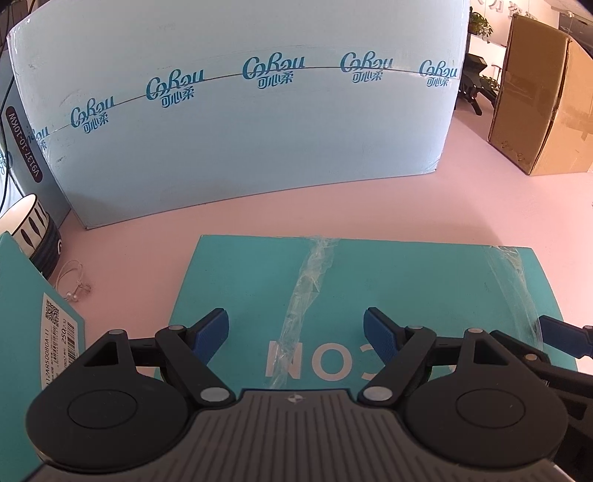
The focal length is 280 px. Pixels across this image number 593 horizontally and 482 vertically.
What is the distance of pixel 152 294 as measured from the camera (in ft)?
0.704

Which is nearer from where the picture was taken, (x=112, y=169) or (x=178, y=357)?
(x=178, y=357)

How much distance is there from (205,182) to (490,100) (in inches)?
30.35

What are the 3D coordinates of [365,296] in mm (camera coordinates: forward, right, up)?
(173, 45, -31)

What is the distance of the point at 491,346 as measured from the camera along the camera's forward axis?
0.075m

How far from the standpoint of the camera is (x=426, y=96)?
0.236m

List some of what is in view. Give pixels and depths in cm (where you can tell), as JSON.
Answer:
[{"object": "large light-blue carton", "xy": [240, 119], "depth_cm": 22.6}, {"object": "striped cup", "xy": [33, 229]}, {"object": "flat teal box", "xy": [370, 282], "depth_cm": 18.0}]

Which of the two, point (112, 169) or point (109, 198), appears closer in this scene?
point (112, 169)

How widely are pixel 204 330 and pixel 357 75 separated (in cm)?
23.8

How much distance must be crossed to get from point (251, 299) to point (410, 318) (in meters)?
0.100

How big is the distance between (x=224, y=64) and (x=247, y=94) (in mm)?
35

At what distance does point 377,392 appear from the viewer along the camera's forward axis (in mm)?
61

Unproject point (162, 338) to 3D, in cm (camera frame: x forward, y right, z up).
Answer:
(8.9, -4.8, -3.3)

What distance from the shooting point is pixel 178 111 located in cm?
20.6

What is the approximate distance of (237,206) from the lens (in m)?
0.286

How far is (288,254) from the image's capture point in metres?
0.193

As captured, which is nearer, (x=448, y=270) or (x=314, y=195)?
(x=448, y=270)

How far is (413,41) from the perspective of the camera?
7.46 inches
